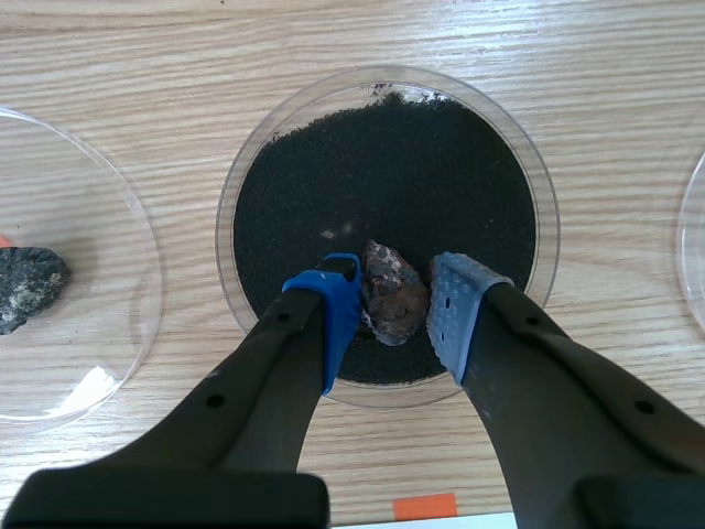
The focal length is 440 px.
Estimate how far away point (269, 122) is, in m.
0.122
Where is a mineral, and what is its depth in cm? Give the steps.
Position in the image: (393, 299)
Endpoints: (362, 293), (429, 293)
Size in pixels = 429 - 362 = 67 px
Real size ≈ 2.3 cm
Distance = focal length * real size / size in pixels = 440 * 2.3 / 67 = 15.1 cm
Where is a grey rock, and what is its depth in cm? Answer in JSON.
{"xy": [28, 284], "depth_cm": 11.4}
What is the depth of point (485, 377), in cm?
12.1
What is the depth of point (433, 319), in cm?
15.2
